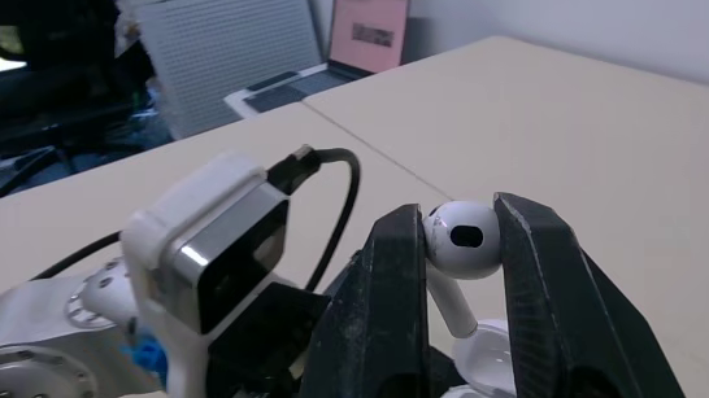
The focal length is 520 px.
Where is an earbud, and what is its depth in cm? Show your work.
Position in the image: (462, 228)
Edge pixels: (461, 201), (461, 279)
Span in the image = 279 − 201 = 78 px
Real span ≈ 1.5 cm
Depth = focal length × real span ÷ span in the image = 520 × 1.5 ÷ 78 = 10.0 cm
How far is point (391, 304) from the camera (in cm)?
6.7
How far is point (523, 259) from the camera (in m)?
0.078
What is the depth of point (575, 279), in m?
0.069
